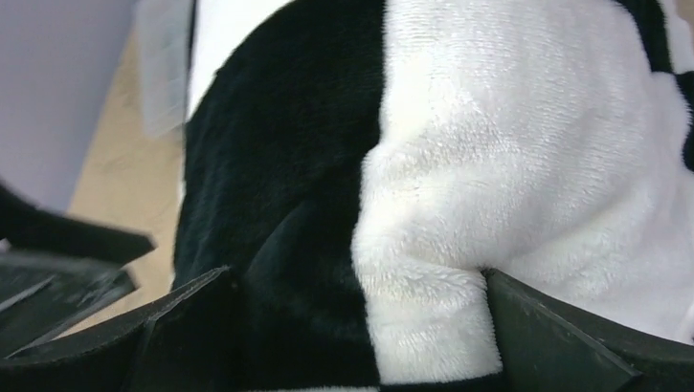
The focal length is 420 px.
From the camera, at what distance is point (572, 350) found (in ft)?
0.248

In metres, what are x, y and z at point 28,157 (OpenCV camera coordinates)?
(-0.449, -0.054, 0.592)

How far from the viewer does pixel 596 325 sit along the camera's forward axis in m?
0.082

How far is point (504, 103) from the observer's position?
0.124 m

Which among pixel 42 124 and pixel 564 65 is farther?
pixel 42 124

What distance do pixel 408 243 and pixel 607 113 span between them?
81 mm

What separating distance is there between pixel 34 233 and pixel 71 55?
0.435m

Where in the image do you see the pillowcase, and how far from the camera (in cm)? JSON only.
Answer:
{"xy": [423, 281], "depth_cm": 11.7}

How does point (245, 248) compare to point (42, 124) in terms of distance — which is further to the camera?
point (42, 124)

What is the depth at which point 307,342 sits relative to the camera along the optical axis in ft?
0.401

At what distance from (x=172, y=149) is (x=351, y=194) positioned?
1.502 feet

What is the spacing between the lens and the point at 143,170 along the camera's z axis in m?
0.551

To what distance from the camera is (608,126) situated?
0.134 m

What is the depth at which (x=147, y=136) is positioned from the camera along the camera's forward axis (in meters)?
0.559

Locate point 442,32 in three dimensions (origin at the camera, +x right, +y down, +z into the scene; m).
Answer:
(0.030, -0.051, 0.130)

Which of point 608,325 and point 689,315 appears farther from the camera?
point 689,315

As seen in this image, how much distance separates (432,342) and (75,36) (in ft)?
2.245

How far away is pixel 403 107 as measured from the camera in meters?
0.128
